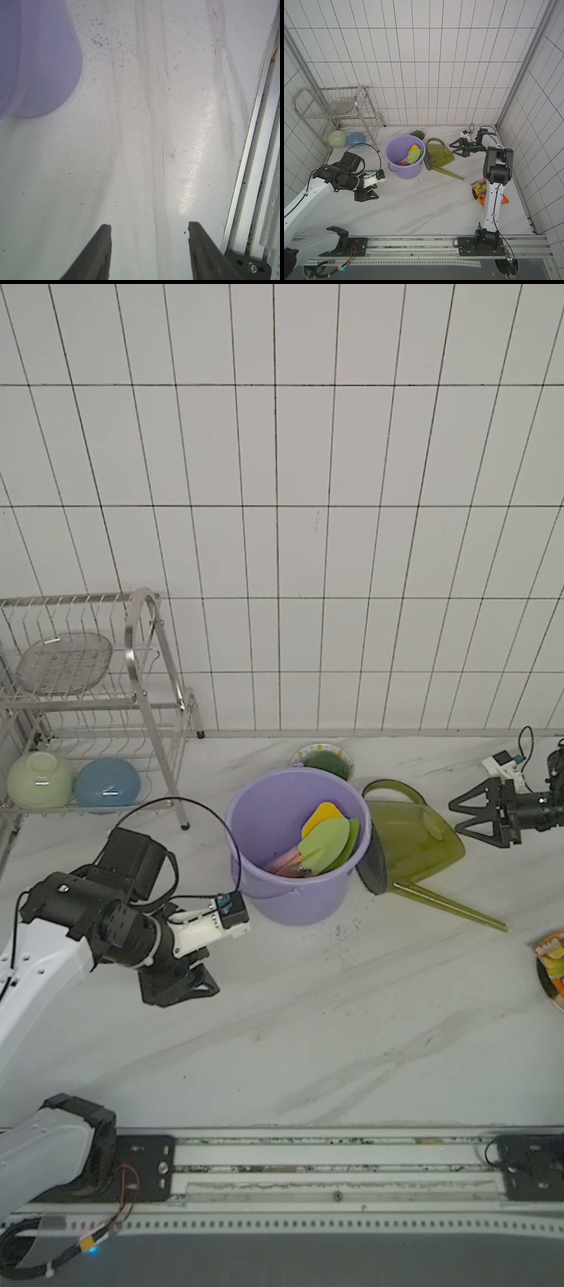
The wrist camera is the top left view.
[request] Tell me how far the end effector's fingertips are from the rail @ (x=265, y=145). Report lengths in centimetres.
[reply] 26.7 cm, roughly.
